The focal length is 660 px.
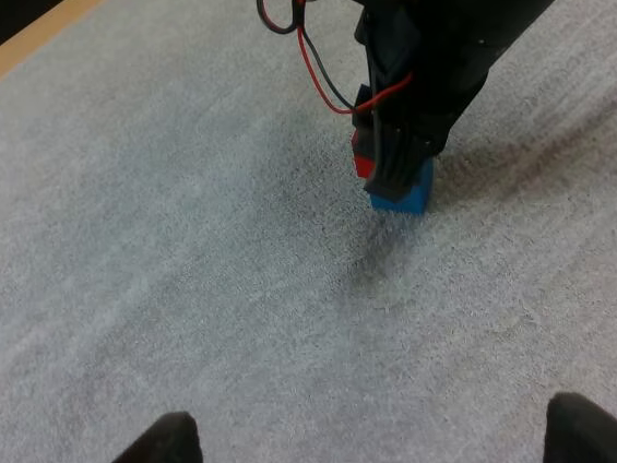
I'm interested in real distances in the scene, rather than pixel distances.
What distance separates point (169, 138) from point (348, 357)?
25.3cm

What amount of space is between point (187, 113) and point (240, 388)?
0.834ft

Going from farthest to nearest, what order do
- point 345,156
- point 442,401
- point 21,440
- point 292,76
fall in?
point 292,76 → point 345,156 → point 21,440 → point 442,401

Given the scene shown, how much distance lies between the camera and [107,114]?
0.601 meters

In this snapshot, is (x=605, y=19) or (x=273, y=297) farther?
(x=605, y=19)

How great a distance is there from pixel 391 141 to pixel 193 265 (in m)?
0.218

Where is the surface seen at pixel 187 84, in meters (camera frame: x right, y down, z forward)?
(-0.107, -0.130, 0.601)

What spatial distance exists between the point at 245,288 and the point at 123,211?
0.130 meters

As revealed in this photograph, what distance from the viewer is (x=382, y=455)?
41.0 cm

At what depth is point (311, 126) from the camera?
1.812 ft

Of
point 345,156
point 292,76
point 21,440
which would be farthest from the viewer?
point 292,76

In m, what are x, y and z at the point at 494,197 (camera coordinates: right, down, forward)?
(0.136, -0.025, 0.485)

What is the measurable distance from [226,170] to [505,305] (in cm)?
24.5

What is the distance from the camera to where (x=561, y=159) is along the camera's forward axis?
1.603 ft

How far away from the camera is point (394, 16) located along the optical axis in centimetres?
29.7

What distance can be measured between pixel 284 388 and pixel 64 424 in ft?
0.506

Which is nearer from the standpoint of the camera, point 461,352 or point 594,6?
point 461,352

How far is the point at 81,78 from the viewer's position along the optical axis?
2.063 ft

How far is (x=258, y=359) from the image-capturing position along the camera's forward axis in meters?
0.459

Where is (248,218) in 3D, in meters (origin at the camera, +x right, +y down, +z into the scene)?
(-0.047, -0.010, 0.520)

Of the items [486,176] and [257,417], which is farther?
[486,176]

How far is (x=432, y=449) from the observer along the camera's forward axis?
406 millimetres

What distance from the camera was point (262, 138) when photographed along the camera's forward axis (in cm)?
55.5
